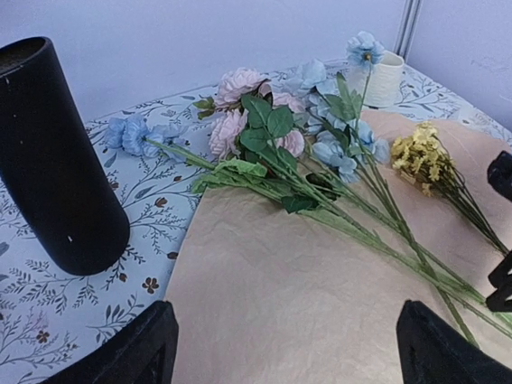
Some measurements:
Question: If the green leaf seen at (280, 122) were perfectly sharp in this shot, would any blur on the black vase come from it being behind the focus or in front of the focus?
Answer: in front of the focus

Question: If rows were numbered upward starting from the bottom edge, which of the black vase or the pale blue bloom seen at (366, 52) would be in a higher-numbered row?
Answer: the pale blue bloom

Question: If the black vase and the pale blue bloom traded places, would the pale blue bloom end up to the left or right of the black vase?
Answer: left

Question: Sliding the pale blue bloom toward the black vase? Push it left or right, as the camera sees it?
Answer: left

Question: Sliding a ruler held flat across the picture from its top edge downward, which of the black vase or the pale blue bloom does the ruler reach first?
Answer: the pale blue bloom

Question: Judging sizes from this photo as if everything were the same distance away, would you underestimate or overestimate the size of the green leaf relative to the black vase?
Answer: underestimate

